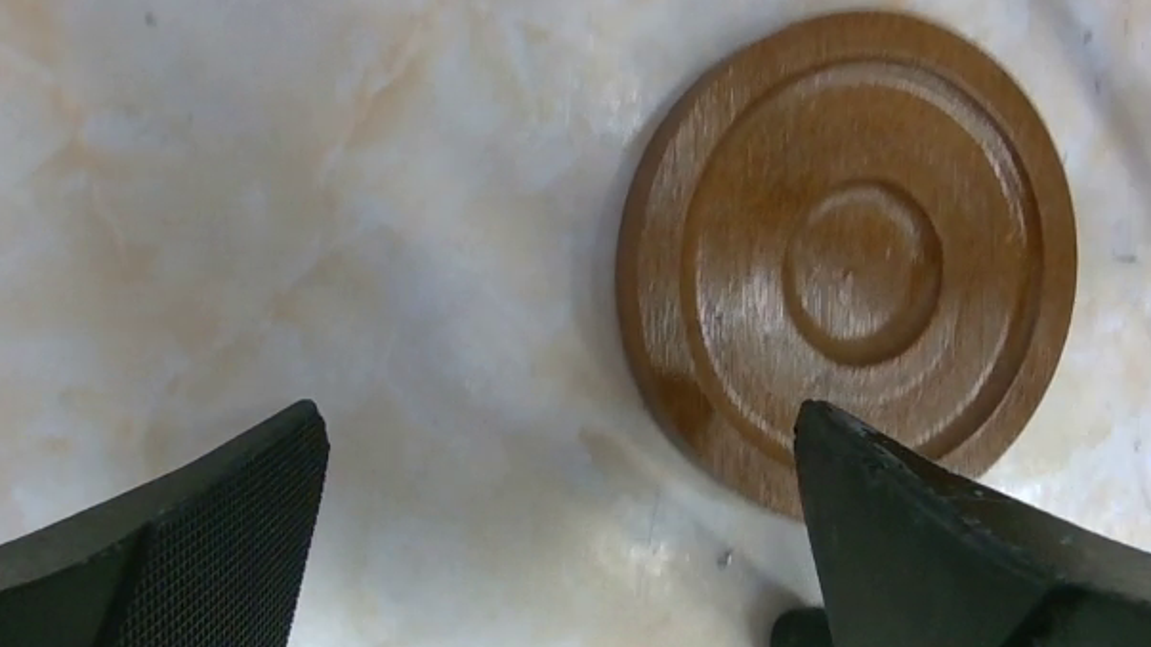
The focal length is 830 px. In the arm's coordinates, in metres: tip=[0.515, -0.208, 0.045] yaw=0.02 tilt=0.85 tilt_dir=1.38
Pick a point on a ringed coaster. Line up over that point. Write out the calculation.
Ringed coaster: pixel (846, 264)
Going straight down, the gripper lands at: (536, 406)
Gap right in the picture ≈ 0.067 m
Gap up in the picture ≈ 0.030 m
Picture right, in the arm's axes = (cos(yaw), sin(yaw)) = (cos(0.02), sin(0.02)) = (1.000, 0.020)
Picture up, in the arm's axes = (-sin(yaw), cos(yaw)) = (-0.020, 1.000)
Move = gap right * picture right + gap up * picture up = 0.067 * (1.000, 0.020) + 0.030 * (-0.020, 1.000) = (0.066, 0.031) m
New position = tip + move = (0.515, -0.208) + (0.066, 0.031) = (0.581, -0.177) m
Length of the move = sqrt(0.066^2 + 0.031^2) = 0.073 m
Lined up before moving (within 0.02 m)? 0.073 >= 0.02, so no
